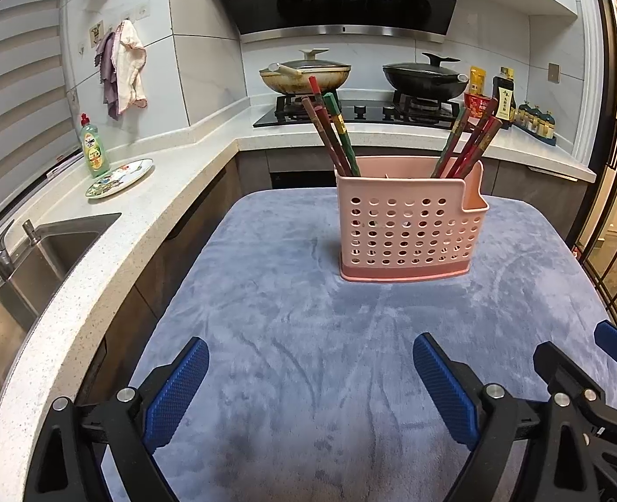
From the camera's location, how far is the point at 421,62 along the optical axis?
0.933 metres

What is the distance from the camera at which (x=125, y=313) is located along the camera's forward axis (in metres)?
0.322

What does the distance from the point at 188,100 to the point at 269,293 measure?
2.176 feet

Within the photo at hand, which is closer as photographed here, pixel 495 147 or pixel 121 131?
pixel 495 147

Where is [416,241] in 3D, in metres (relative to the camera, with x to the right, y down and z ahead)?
(0.126, -0.012, 0.296)

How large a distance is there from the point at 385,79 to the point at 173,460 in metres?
1.391

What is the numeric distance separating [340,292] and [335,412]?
0.152 metres

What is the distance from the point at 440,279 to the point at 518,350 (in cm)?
14.5

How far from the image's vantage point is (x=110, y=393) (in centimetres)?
26.3

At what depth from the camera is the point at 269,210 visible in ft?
1.654

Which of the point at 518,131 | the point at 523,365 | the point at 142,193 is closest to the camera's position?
the point at 523,365

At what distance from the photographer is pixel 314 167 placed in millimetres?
751

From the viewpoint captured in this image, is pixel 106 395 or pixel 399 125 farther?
pixel 399 125

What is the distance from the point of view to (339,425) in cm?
20.8

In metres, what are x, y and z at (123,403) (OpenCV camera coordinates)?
(-0.058, 0.047, 0.059)

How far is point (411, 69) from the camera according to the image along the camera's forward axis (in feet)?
2.256

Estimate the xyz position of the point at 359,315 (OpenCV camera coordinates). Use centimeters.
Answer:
(5.9, 7.5, 30.3)

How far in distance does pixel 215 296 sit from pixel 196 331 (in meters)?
0.060

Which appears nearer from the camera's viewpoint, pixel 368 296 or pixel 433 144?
pixel 368 296

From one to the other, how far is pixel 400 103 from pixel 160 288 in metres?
1.008

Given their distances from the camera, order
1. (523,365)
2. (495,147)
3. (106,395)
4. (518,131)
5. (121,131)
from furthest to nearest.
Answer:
1. (518,131)
2. (121,131)
3. (495,147)
4. (106,395)
5. (523,365)

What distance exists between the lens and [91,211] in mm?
459

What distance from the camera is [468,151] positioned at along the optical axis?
0.234 m
